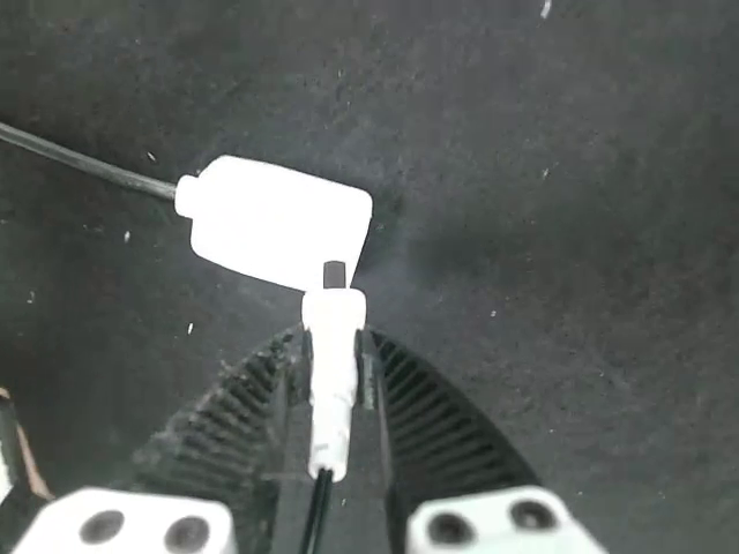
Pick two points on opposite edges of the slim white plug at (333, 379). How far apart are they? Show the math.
Actual size: about 4.4 cm
Edge pixels: (333, 289), (333, 479)
Size in pixels = 479 - 289 = 190 px
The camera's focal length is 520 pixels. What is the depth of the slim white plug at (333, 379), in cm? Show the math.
Distance from the camera = focal length * actual size / size in pixels = 520 * 4.4 / 190 = 12.0 cm
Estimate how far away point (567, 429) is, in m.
0.202
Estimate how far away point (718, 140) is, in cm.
14.9
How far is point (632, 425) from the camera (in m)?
0.200
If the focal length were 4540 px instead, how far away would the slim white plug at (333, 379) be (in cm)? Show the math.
Distance from the camera = focal length * actual size / size in pixels = 4540 * 4.4 / 190 = 105.1 cm
